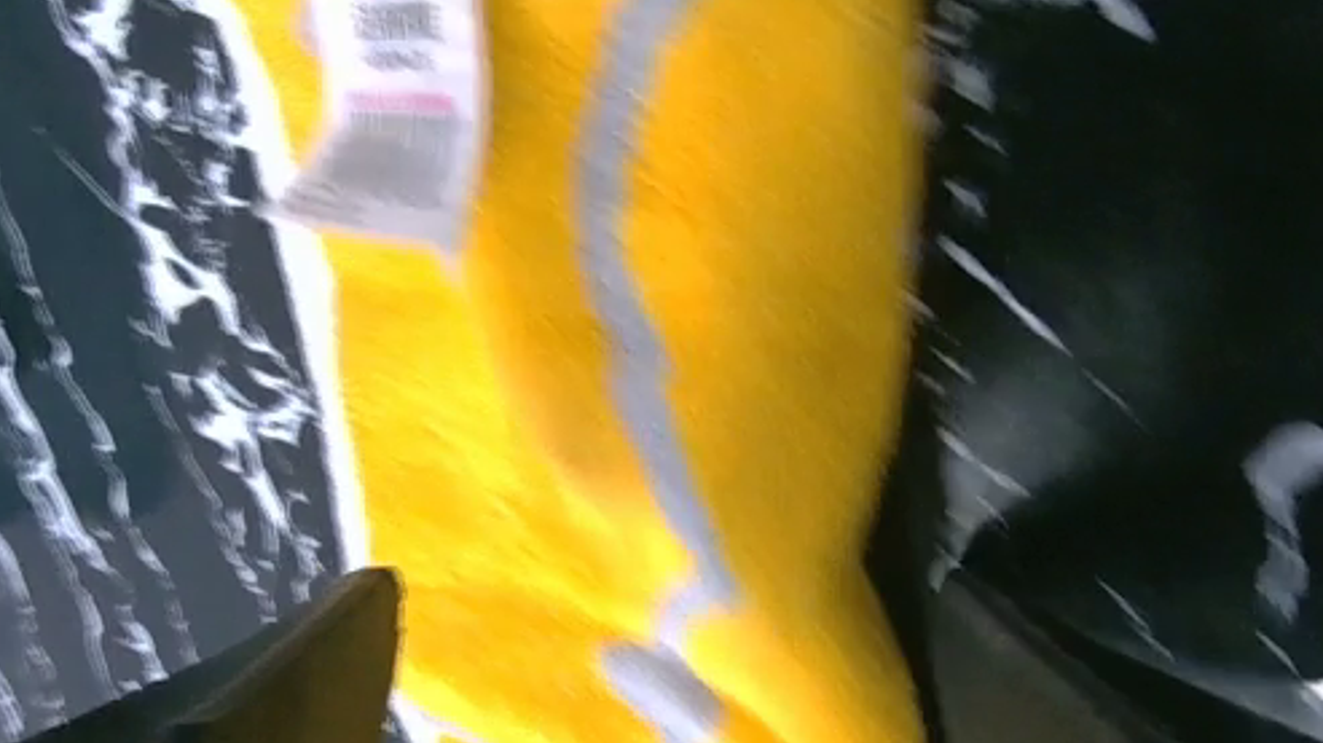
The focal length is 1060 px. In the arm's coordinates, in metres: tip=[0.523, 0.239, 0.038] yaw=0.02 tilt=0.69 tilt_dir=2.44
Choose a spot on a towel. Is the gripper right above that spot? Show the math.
Towel: at (621, 414)
Going straight down, the gripper lands at: (676, 580)
Error right in the picture ≈ -0.007 m
Error up in the picture ≈ 0.025 m
Picture right, in the arm's axes = (cos(yaw), sin(yaw)) = (cos(0.02), sin(0.02)) = (1.000, 0.020)
Picture up, in the arm's axes = (-sin(yaw), cos(yaw)) = (-0.020, 1.000)
Move = error right × picture right + error up × picture up = -0.007 × (1.000, 0.020) + 0.025 × (-0.020, 1.000) = (-0.007, 0.025) m
New position = tip + move = (0.523, 0.239) + (-0.007, 0.025) = (0.516, 0.264) m
Length of the move = √((-0.007)² + 0.025²) = 0.026 m
Lined up (within 0.02 m)? 0.026 ≥ 0.02, so no
